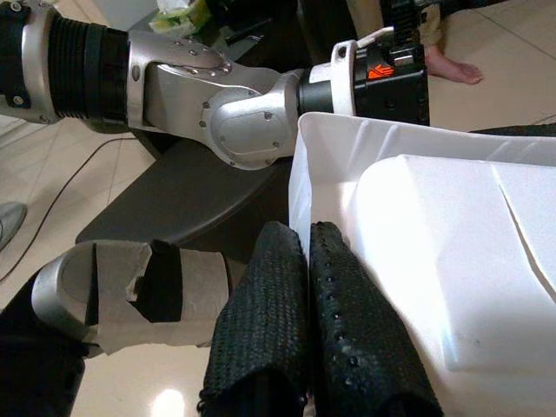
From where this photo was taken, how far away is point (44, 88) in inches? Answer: 7.5 inches.
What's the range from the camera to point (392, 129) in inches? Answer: 5.5 inches.
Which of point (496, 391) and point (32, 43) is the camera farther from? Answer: Point (32, 43).
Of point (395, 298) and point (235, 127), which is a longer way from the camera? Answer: Point (235, 127).
